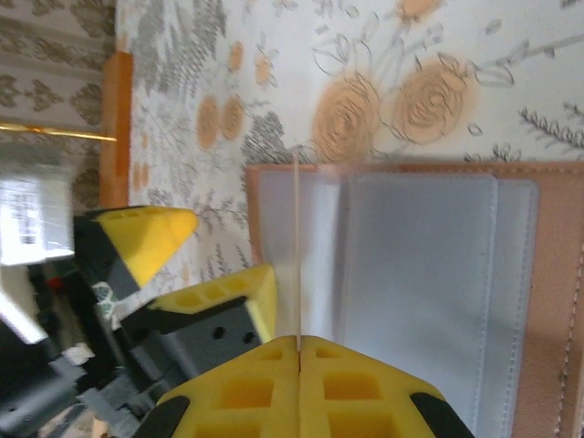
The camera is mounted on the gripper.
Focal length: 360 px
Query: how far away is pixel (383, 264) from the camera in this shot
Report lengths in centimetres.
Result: 13.8 centimetres.
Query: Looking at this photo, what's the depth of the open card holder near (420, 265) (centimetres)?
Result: 12.6 centimetres.
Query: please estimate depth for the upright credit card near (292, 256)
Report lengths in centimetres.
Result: 18.3 centimetres.
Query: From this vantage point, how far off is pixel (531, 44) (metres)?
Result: 0.097 metres.
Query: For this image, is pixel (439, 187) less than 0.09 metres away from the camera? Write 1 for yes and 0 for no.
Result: 0
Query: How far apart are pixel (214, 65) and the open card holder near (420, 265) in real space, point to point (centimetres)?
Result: 21.0 centimetres.
